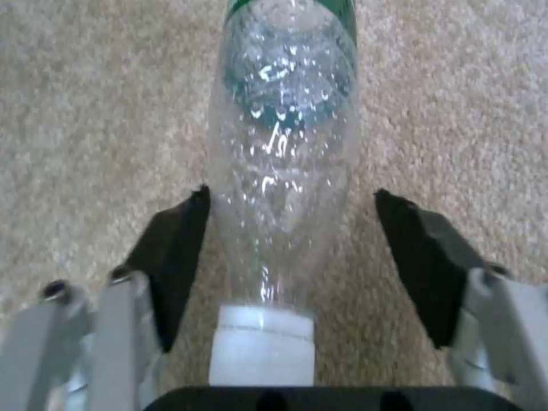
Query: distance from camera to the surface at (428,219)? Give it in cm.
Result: about 9.8 centimetres
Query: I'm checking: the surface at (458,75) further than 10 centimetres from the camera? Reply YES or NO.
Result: YES
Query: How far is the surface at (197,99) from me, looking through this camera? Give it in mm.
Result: about 158 millimetres
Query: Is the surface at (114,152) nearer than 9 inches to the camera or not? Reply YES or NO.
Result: YES
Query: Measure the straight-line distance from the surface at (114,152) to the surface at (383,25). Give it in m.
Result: about 0.176 metres
